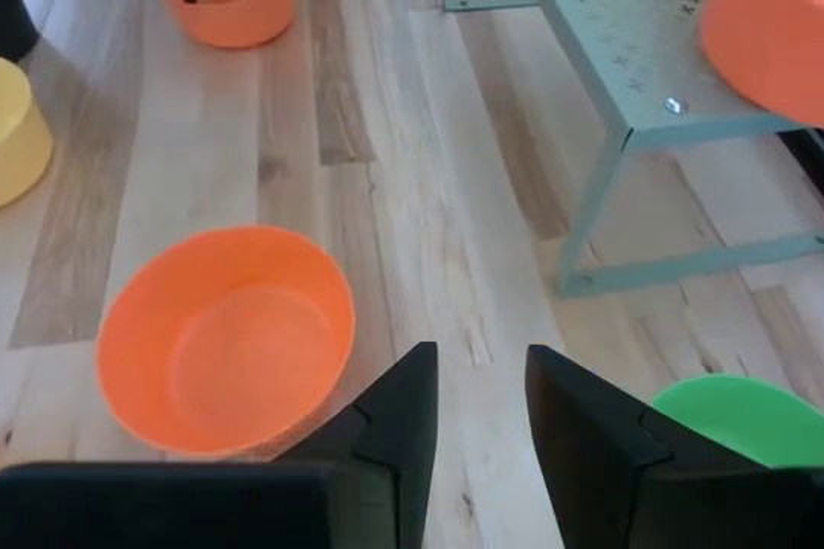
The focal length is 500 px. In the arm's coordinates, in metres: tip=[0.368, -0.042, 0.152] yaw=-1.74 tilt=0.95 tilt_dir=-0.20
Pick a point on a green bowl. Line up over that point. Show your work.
Green bowl: pixel (753, 420)
Going straight down, the gripper lands at: (443, 495)
Offset right in the image ≈ 0.142 m
Offset up in the image ≈ 0.027 m
Image right, in the arm's axes = (cos(yaw), sin(yaw)) = (cos(-1.74), sin(-1.74)) = (-0.168, -0.986)
Image up, in the arm's axes = (-sin(yaw), cos(yaw)) = (0.986, -0.168)
Move = offset right × image right + offset up × image up = 0.142 × (-0.168, -0.986) + 0.027 × (0.986, -0.168) = (0.003, -0.145) m
Target = tip + move = (0.368, -0.042) + (0.003, -0.145) = (0.371, -0.187) m
Length of the move = √(0.003² + (-0.145)²) = 0.145 m
Lined up to begin with (within 0.02 m)? 0.145 ≥ 0.02, so no
